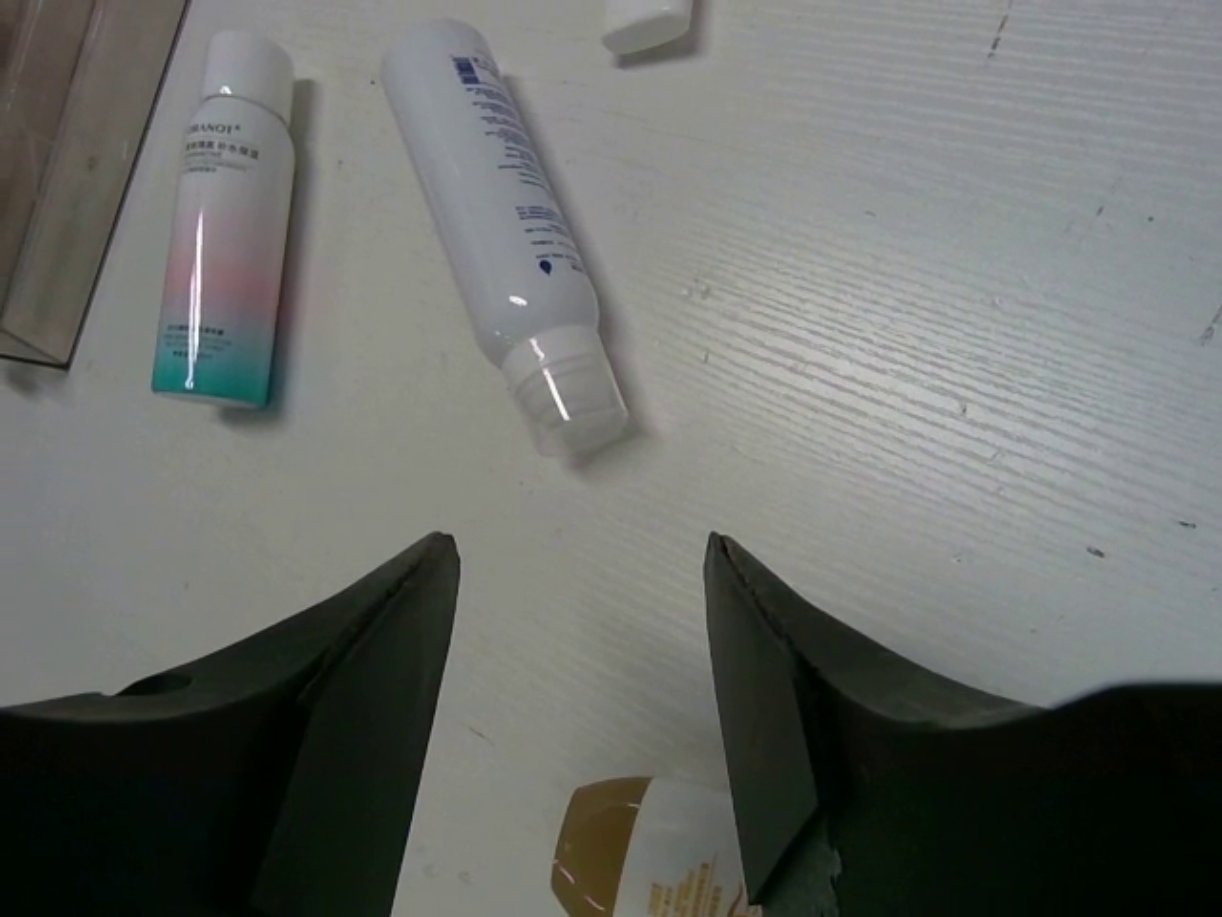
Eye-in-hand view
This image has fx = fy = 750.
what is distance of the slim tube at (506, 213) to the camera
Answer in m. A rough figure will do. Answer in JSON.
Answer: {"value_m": 0.24}
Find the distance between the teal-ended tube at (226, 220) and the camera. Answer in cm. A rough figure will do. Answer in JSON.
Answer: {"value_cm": 31}
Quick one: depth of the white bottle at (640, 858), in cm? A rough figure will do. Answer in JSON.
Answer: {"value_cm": 22}
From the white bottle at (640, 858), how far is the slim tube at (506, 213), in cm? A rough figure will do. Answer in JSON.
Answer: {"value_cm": 21}
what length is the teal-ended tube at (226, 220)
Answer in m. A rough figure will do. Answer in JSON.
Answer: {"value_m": 0.16}
